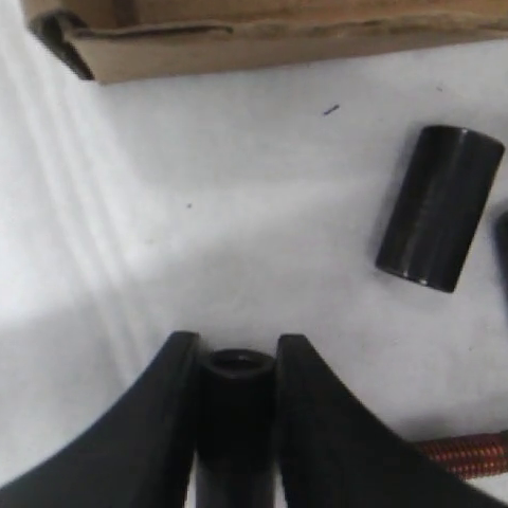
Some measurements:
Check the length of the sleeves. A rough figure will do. 3 cm.
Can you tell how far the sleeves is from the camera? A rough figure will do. 11 cm.
